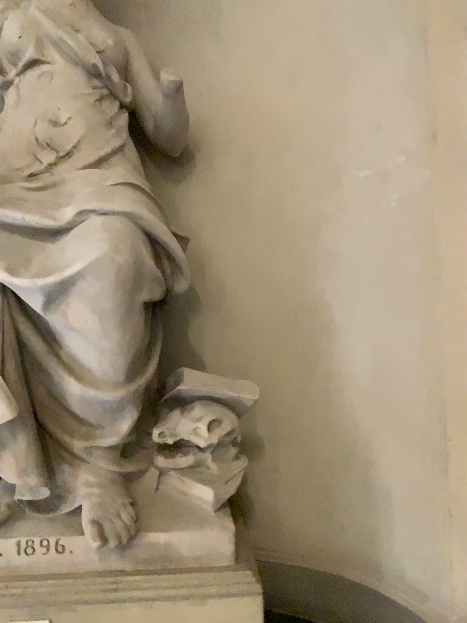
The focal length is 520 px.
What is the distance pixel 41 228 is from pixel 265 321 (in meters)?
1.33

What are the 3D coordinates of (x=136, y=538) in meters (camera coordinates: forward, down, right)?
(1.93, 0.85, -0.37)

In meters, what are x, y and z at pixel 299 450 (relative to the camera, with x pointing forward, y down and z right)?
(2.65, 0.72, 0.33)

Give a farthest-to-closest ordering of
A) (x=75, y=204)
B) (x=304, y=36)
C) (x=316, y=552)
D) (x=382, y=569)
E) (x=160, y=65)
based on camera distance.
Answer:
(x=160, y=65) > (x=304, y=36) > (x=316, y=552) > (x=382, y=569) > (x=75, y=204)

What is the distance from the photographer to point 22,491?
1.81 meters

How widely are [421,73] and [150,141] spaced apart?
4.82 feet

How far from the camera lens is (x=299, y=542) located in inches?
103

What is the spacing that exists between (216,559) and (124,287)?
3.50ft

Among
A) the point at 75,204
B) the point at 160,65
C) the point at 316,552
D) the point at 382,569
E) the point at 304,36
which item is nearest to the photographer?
the point at 75,204

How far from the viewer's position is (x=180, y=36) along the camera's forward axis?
3.09 m

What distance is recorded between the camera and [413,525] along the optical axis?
215 cm

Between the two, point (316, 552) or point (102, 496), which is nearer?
point (102, 496)

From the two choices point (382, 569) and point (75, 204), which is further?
point (382, 569)

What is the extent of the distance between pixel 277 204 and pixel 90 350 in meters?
1.43

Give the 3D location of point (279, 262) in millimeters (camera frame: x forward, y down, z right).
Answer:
(2779, -251, 243)

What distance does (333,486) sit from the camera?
2527 mm

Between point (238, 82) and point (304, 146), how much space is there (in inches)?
23.3

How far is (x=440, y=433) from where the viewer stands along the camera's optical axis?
2023mm

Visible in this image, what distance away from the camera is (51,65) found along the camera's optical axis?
237 centimetres

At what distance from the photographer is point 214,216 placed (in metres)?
2.95

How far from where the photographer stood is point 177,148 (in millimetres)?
2723

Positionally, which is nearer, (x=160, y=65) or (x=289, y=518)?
(x=289, y=518)

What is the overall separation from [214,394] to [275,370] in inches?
24.9
